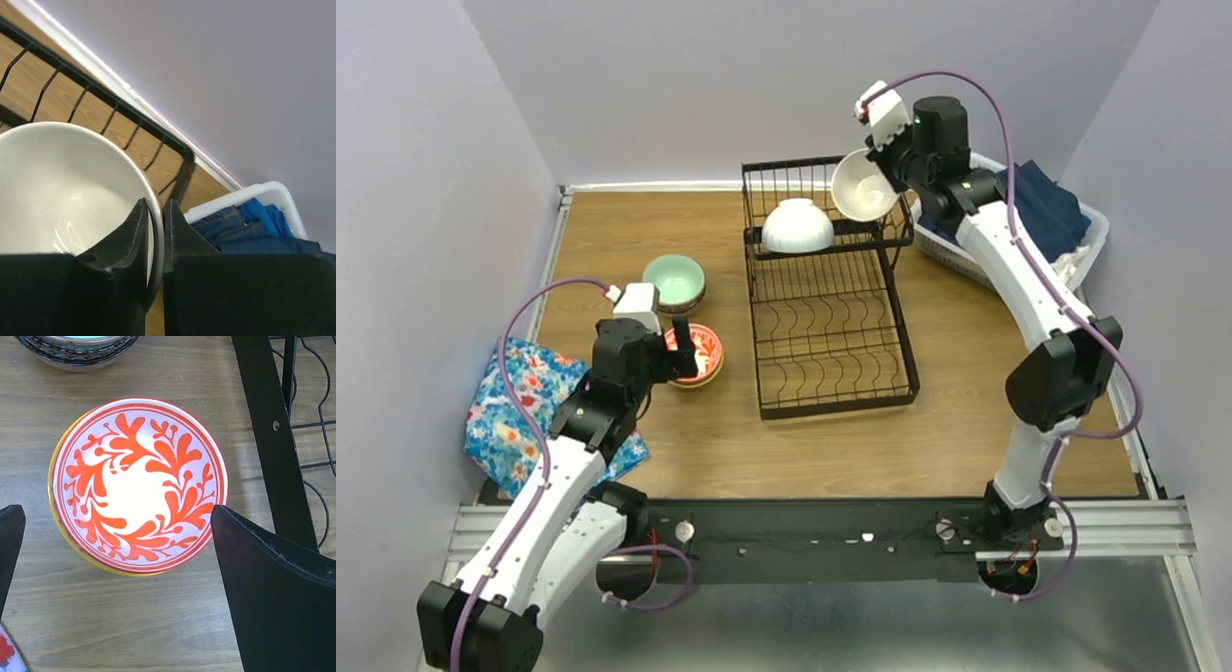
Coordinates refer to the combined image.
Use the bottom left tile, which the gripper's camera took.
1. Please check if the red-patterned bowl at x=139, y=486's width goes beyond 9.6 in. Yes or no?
No
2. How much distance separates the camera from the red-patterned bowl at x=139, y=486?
About 10.3 in
